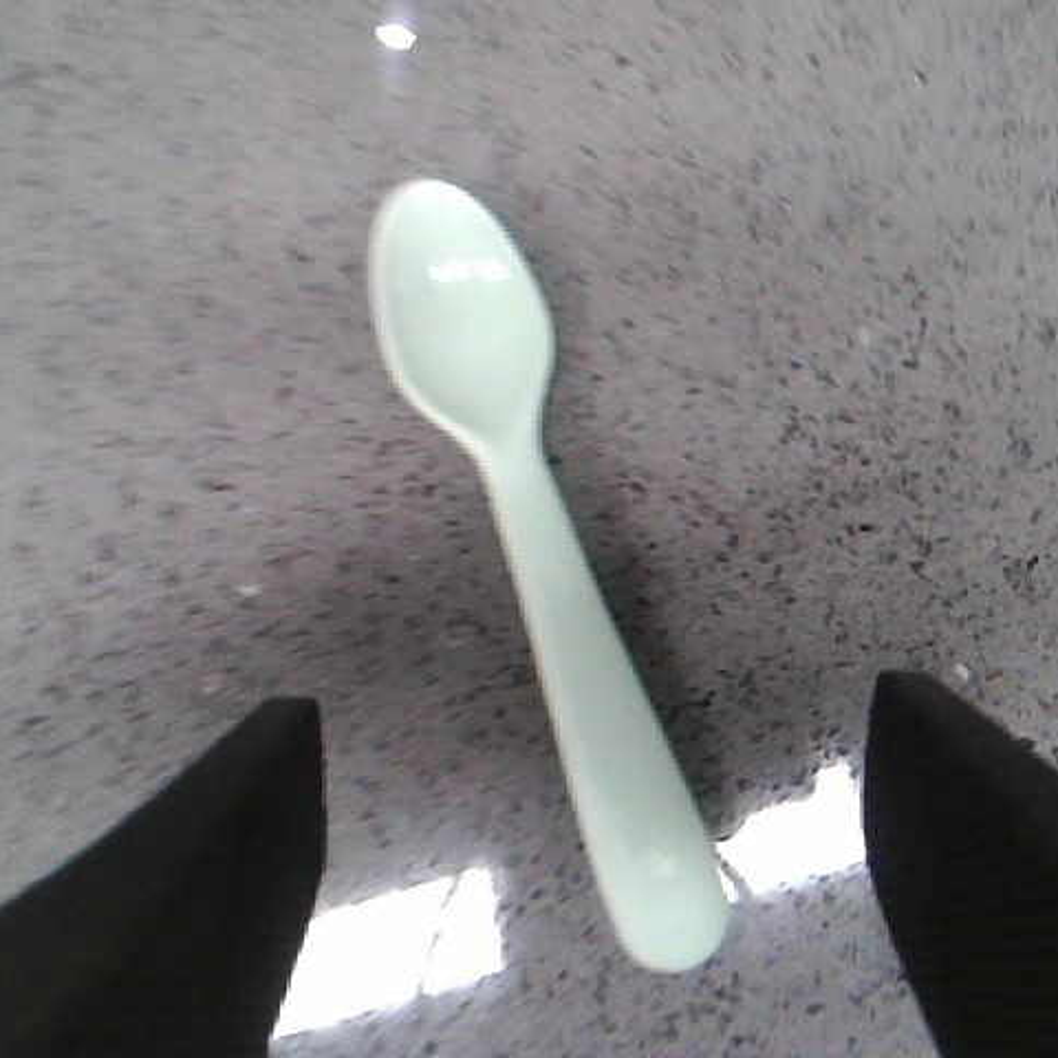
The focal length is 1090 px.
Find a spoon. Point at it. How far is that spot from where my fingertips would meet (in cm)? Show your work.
Where the fingertips would meet: pixel (591, 755), depth ≈ 12.0 cm
Spoon: pixel (538, 565), depth ≈ 21.6 cm
Forward = object depth - fingertip depth = 21.6 - 12.0 = 9.6 cm
Right of the fingertips ≈ -1.0 cm
Down from the fingertips ≈ -1.4 cm
Total distance = √(forward² + right² + down²) = √(9.6² + (-1.0)² + (-1.4)²) = 9.8 cm
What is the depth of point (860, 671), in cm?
22.4
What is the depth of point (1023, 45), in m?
0.246
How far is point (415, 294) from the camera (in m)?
0.222
